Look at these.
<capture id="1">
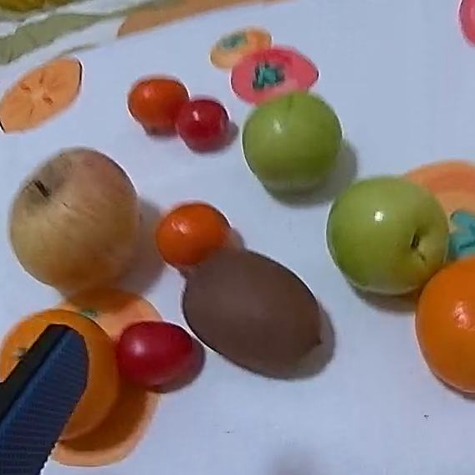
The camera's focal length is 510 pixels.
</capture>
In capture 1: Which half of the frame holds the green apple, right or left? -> Right.
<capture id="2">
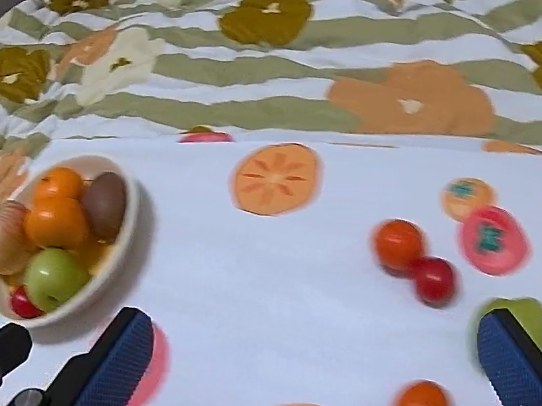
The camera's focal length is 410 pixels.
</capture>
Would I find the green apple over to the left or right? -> Left.
